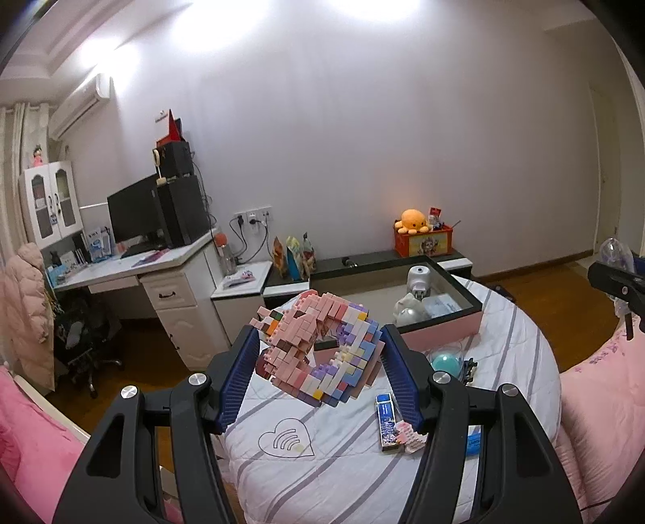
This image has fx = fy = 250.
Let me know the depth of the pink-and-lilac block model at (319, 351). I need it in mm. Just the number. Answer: 342
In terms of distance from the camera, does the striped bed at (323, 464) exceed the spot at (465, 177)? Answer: No.
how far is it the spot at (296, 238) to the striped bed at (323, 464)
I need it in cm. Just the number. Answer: 140.0
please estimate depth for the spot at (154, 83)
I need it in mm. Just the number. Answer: 1110
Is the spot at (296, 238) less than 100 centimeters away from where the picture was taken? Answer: No.
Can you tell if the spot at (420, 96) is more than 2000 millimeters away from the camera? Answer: No.
